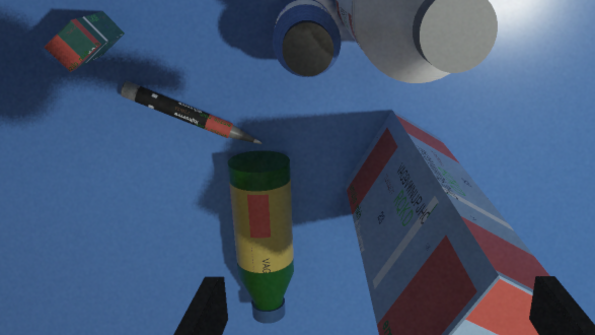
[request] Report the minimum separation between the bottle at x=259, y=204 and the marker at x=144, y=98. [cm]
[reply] Approx. 0.8 centimeters.
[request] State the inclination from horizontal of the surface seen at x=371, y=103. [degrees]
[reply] Approx. 0 degrees.
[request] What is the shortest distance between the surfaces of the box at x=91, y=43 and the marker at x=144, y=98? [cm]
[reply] Approx. 2.3 centimeters.
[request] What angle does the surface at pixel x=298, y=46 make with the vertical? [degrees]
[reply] Approx. 90 degrees.
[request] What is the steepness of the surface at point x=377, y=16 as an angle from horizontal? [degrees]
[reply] Approx. 64 degrees.
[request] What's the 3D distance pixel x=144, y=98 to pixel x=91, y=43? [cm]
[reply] Approx. 6.8 centimeters.
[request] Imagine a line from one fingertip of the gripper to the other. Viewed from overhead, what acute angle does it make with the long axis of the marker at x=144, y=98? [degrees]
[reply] Approx. 25 degrees.
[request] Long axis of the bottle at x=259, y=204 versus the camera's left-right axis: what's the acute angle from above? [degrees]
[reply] Approx. 89 degrees.
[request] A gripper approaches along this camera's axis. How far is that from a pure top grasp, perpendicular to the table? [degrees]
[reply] Approx. 22 degrees.
